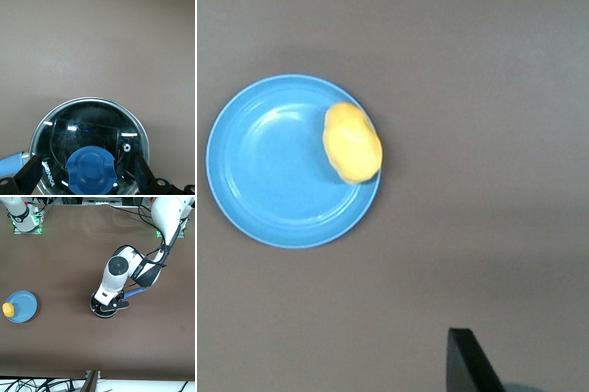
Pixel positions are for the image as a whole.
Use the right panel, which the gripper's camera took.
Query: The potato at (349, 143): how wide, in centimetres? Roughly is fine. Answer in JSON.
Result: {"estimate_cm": 6}
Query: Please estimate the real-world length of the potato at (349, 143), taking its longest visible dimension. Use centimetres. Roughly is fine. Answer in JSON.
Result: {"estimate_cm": 9}
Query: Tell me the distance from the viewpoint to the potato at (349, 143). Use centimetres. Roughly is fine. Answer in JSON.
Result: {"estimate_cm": 50}
